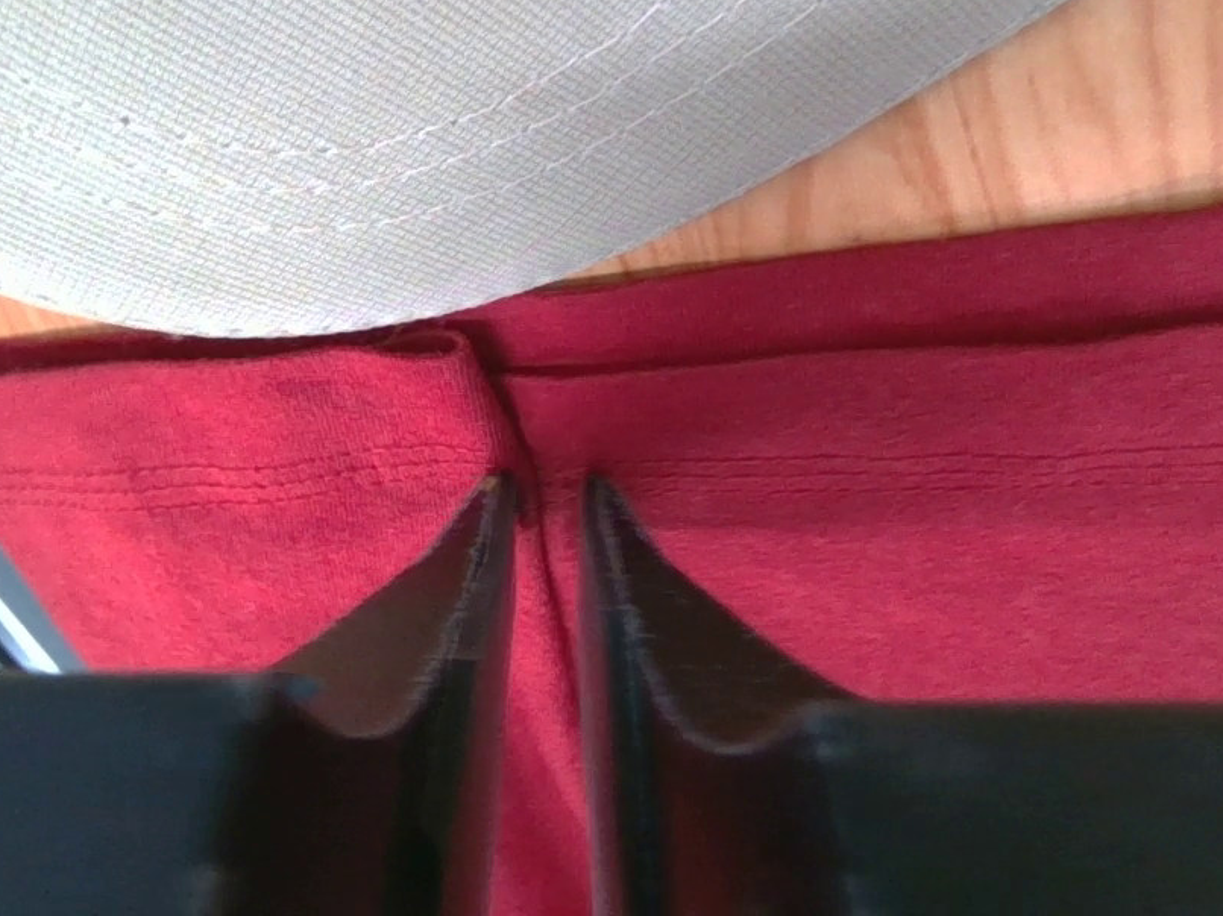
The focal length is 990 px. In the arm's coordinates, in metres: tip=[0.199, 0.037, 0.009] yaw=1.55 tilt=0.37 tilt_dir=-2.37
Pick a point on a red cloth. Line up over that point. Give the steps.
Red cloth: at (1073, 463)
Going straight down, the gripper lands at: (548, 499)
Error right in the image ≈ 0.068 m
Error up in the image ≈ 0.023 m
Image right, in the arm's axes = (cos(yaw), sin(yaw)) = (cos(1.55), sin(1.55)) = (0.021, 1.000)
Image up, in the arm's axes = (-sin(yaw), cos(yaw)) = (-1.000, 0.021)
Move = error right × image right + error up × image up = 0.068 × (0.021, 1.000) + 0.023 × (-1.000, 0.021) = (-0.022, 0.068) m
Goal = tip + move = (0.199, 0.037) + (-0.022, 0.068) = (0.177, 0.105) m
Distance to move = √((-0.022)² + 0.068²) = 0.071 m
Already lined up (within 0.02 m)? 0.071 ≥ 0.02, so no
